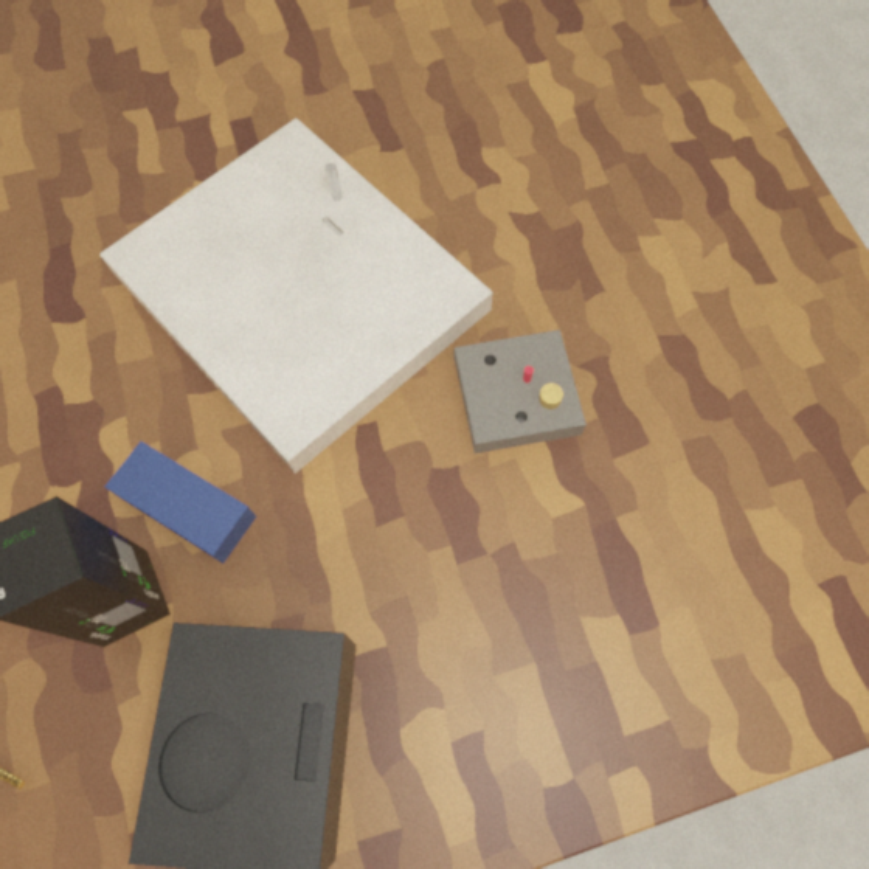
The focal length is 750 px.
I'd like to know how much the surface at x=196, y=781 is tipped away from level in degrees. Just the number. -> 0
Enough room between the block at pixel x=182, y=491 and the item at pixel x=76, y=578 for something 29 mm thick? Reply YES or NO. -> NO.
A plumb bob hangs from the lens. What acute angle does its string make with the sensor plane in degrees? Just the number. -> 68
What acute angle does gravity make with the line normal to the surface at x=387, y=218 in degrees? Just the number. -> 0
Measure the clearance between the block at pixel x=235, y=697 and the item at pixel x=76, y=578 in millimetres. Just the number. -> 25
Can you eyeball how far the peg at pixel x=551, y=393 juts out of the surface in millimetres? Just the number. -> 9
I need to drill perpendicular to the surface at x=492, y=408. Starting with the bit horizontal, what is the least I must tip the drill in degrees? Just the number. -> 90
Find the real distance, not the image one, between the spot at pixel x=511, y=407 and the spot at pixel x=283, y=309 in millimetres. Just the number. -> 167
